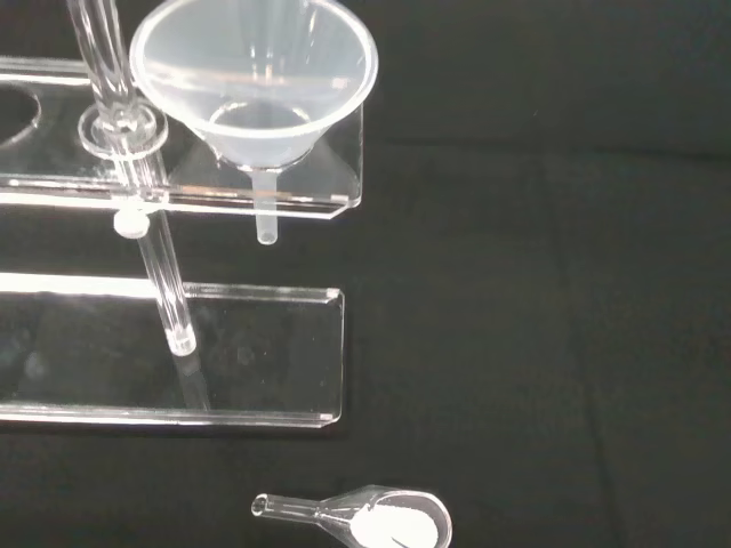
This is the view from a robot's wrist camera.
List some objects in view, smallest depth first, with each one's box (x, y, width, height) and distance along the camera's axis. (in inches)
clear glass tube: [67, 0, 128, 356]; 9.7 in
glass weighing funnel: [130, 0, 248, 244]; 11.2 in
glass weighing funnel: [251, 485, 201, 63]; 14.8 in
clear acrylic stand: [0, 0, 362, 427]; 17.1 in

